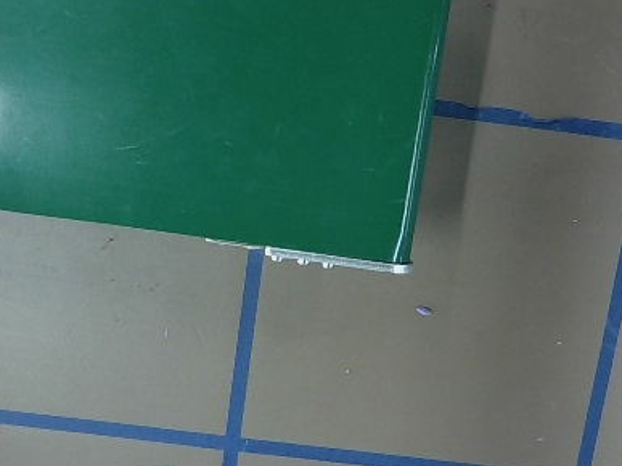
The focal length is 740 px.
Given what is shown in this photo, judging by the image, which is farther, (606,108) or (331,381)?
(331,381)

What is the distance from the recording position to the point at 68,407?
0.506 m

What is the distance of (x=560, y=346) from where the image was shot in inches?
19.25

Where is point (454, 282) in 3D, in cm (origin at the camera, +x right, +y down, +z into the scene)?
(9.3, 3.2, 48.2)

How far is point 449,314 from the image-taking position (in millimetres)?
486

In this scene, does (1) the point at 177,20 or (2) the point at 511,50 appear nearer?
(1) the point at 177,20

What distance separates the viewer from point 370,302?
1.595 feet

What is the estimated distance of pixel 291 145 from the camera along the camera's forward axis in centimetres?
39.7

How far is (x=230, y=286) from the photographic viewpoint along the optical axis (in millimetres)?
486

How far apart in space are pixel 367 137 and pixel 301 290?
13.1 cm

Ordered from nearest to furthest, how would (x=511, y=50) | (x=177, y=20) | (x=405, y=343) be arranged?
(x=177, y=20) → (x=511, y=50) → (x=405, y=343)

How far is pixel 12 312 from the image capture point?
0.494 meters

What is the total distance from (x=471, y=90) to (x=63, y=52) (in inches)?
9.40

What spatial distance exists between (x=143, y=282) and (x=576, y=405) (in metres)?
0.298

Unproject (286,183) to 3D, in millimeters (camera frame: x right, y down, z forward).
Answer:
(-13, -26, 400)

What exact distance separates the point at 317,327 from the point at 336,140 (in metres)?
0.146

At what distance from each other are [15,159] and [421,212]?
9.48 inches

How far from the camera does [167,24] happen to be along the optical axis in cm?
38.9

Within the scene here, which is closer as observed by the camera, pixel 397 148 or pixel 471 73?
pixel 397 148

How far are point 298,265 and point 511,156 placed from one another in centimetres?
15.3

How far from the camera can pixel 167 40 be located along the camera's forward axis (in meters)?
0.390

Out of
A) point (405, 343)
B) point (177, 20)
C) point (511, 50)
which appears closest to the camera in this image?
point (177, 20)

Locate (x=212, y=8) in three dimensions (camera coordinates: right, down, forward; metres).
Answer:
(-0.051, -0.117, 0.386)
